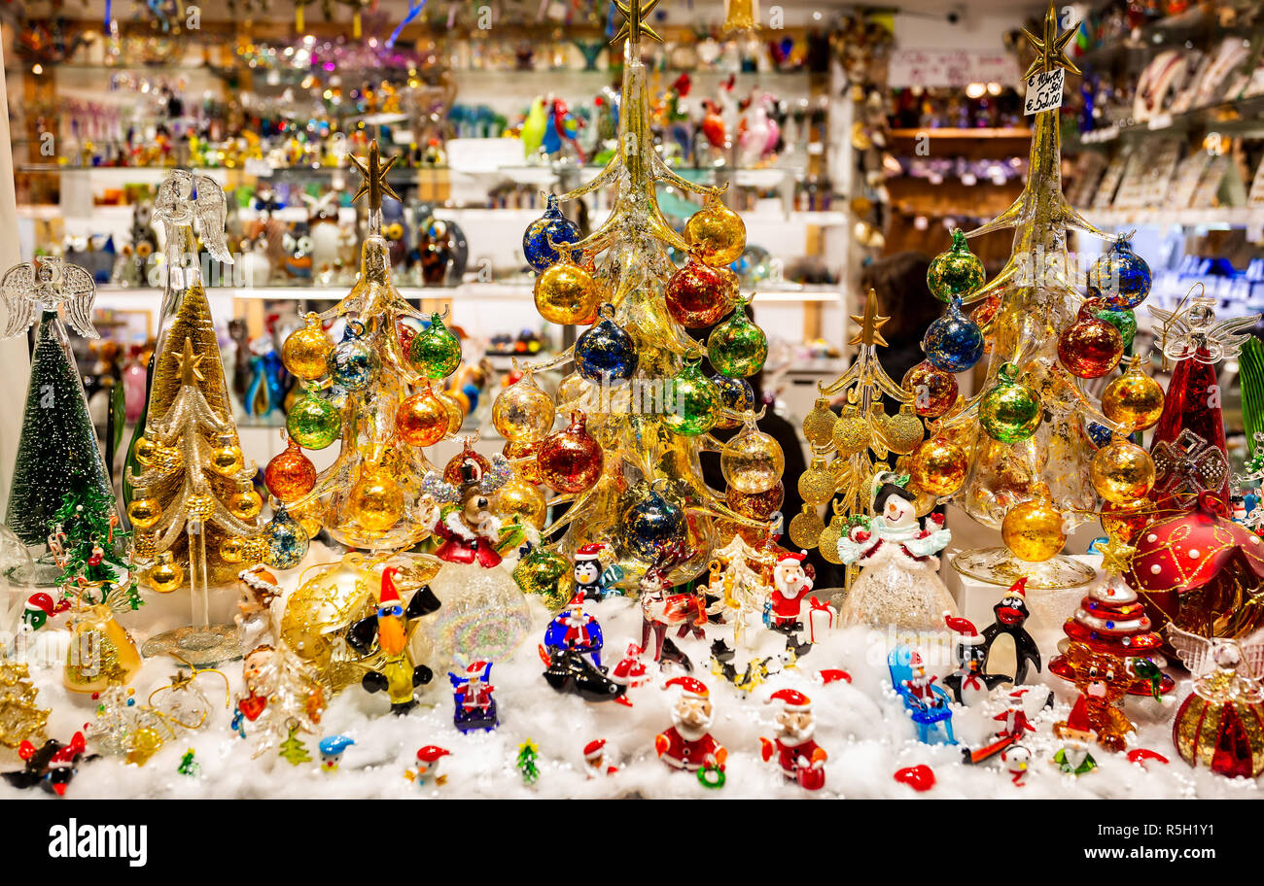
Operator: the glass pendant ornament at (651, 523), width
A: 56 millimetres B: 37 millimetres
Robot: B
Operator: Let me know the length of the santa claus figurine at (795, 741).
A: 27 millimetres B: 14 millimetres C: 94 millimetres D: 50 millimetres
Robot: D
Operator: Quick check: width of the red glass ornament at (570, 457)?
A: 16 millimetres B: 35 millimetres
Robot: B
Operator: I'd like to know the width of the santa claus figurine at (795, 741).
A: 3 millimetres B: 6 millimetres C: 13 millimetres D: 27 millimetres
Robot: D
